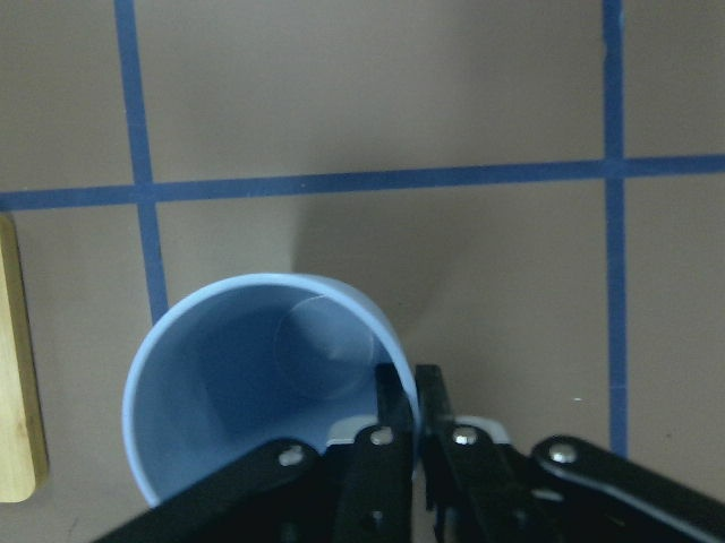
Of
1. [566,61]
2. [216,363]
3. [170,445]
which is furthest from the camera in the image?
[566,61]

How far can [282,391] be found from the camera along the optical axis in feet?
0.759

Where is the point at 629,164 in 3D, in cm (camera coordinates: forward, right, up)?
(25.4, 12.8, 5.3)

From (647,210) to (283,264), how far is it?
0.593 ft

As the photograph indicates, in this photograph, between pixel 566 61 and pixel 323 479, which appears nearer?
pixel 323 479

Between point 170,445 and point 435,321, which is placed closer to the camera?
point 170,445

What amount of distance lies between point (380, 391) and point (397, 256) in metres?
0.126

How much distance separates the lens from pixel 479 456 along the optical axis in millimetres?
102

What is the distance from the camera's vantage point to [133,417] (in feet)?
0.480

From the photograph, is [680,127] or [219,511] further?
[680,127]

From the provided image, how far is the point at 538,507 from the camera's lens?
85 millimetres

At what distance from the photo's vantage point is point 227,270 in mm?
262

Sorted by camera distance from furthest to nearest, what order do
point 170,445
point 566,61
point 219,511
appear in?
point 566,61 → point 170,445 → point 219,511

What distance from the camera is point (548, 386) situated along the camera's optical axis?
26.7cm

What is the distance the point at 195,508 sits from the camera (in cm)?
8.9

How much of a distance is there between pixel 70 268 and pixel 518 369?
0.756 ft

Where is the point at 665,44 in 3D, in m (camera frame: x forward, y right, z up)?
(0.249, 0.143, 0.109)

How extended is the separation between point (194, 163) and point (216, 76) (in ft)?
0.141

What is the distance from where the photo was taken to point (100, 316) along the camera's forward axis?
0.265 metres

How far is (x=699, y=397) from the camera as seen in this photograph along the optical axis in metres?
0.267

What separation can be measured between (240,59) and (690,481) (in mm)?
311

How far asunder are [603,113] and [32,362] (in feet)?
1.018

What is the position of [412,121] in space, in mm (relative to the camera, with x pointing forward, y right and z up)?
(253, 23, 73)
